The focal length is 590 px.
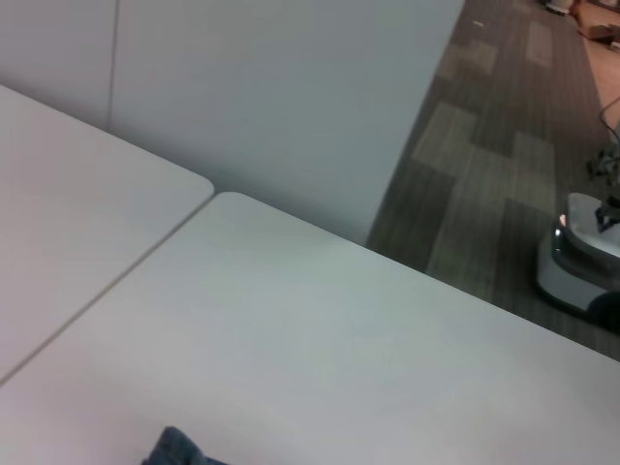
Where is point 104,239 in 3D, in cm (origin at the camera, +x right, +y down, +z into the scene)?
(-21.6, 0.4, 64.3)

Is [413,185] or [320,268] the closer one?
[320,268]

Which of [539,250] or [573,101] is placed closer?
[539,250]

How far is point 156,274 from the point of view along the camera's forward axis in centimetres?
62.1

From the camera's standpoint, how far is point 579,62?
16.048 feet

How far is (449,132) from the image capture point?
10.138ft

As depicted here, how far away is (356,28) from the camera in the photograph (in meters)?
0.65

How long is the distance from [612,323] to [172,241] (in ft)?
6.16

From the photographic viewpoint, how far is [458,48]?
171.49 inches

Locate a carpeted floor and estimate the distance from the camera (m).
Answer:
(484, 145), 3.065 m

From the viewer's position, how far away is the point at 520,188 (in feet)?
9.11

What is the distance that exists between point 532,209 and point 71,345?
244.7 centimetres

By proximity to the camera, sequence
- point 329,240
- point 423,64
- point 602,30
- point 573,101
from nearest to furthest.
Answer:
point 423,64, point 329,240, point 573,101, point 602,30

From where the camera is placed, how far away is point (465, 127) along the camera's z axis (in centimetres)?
319.4

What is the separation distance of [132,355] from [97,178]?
0.933 ft

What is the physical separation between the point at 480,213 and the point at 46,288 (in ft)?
7.12

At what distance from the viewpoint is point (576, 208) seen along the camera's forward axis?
7.183 ft

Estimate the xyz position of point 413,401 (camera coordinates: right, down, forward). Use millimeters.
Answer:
(106, 159, 570)
